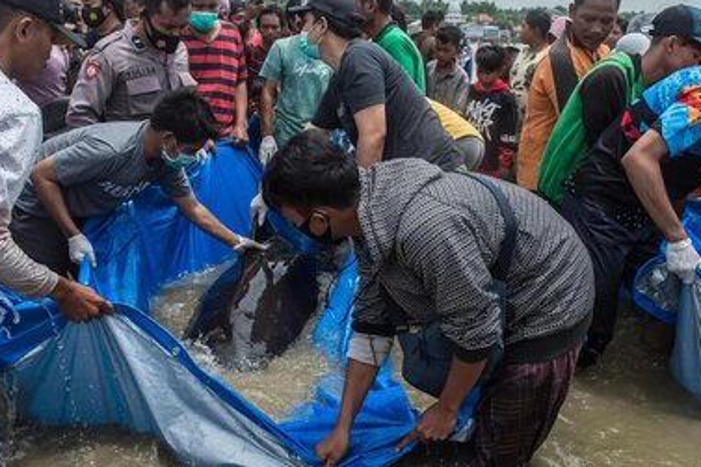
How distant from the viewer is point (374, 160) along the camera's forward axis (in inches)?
130

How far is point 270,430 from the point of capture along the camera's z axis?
8.22 feet

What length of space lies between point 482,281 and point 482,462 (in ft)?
2.59

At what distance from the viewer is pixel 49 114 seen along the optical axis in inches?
183

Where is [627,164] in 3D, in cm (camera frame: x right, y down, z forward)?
(104, -26, 295)

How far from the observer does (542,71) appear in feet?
13.3

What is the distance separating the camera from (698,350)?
10.2 ft

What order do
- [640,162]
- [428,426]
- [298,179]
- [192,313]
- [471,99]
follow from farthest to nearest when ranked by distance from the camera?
[471,99] > [192,313] > [640,162] > [428,426] > [298,179]

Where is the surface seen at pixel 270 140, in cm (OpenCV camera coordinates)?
(-52, -60, 518)

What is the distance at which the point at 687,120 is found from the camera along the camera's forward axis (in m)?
2.84

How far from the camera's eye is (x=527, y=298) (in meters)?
2.32

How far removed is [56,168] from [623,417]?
254cm

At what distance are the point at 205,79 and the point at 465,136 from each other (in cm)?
202

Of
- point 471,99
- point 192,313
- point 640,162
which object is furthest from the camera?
point 471,99

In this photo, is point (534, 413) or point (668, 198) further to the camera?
point (668, 198)

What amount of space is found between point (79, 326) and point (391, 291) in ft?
3.52

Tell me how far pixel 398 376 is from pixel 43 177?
1.70m

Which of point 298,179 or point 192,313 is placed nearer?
point 298,179

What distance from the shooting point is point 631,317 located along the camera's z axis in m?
3.87

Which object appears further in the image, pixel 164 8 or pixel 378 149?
pixel 164 8

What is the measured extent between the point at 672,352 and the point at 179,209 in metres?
2.38

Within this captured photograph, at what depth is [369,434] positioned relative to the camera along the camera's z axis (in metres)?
2.62

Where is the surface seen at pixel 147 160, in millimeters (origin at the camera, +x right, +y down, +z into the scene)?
(-869, -311, 3446)
